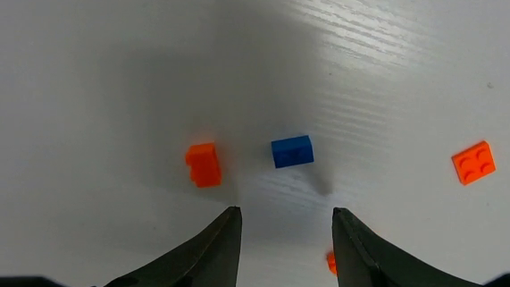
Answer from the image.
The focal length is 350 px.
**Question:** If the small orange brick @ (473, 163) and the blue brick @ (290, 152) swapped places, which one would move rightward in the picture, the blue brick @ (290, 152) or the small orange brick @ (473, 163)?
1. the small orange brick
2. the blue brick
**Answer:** 2

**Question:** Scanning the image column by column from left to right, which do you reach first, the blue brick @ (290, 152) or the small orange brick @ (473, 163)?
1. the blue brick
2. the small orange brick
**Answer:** 1

